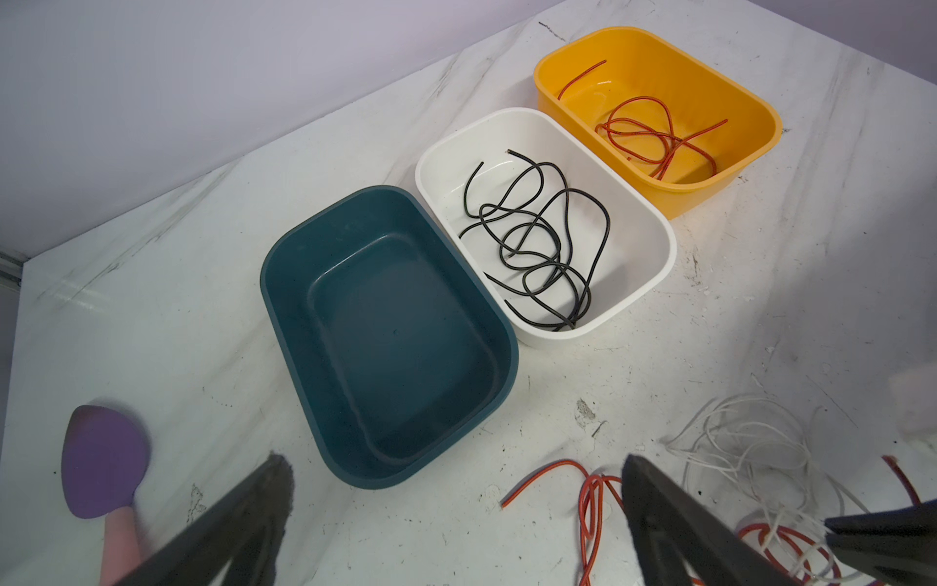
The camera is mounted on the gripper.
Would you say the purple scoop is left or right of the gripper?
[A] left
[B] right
[A]
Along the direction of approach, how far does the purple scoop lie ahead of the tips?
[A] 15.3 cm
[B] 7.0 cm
[A]
